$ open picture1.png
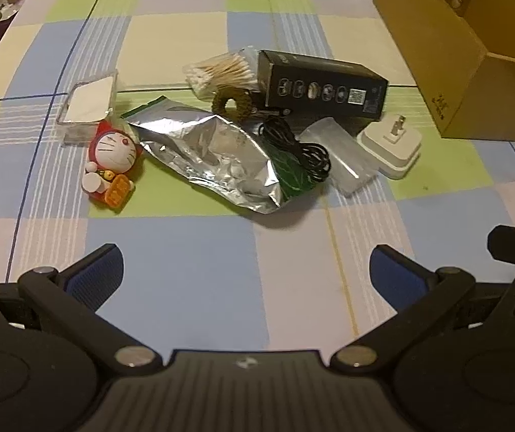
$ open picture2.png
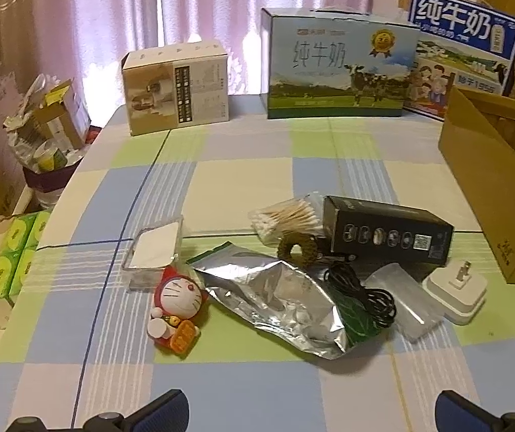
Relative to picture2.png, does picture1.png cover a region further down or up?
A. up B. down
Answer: B.
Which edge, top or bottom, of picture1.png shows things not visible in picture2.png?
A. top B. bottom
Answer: B.
